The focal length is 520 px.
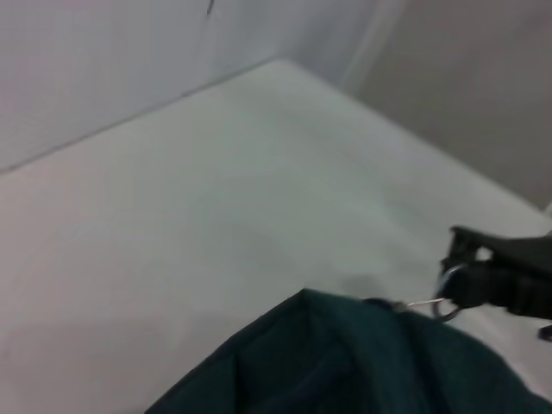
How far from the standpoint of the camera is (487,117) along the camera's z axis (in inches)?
52.02

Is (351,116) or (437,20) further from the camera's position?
(437,20)

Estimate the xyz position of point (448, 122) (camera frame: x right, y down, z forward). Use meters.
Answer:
(0.462, -0.227, 1.372)

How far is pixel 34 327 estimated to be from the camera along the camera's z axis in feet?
1.118

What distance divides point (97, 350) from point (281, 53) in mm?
579

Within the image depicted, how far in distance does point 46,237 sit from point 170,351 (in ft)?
0.423

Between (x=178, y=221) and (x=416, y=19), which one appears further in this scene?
(x=416, y=19)

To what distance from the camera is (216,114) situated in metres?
0.622

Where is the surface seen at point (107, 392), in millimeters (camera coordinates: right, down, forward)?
(-101, 114, 328)

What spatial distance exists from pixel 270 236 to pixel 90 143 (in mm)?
190

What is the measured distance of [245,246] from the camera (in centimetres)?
47.5

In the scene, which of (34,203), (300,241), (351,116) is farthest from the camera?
(351,116)

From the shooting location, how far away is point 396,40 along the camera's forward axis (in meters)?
1.361

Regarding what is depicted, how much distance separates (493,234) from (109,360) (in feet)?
1.681

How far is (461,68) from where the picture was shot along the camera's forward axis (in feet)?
4.303

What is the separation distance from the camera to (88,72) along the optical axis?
0.431 m

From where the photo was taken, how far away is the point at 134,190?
472 mm
